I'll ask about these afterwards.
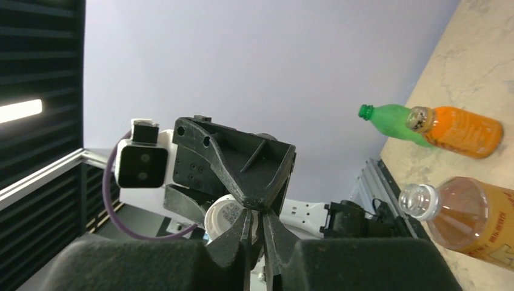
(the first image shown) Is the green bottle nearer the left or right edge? Right.
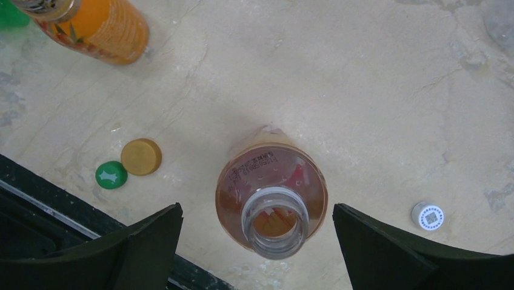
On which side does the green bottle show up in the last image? Left.
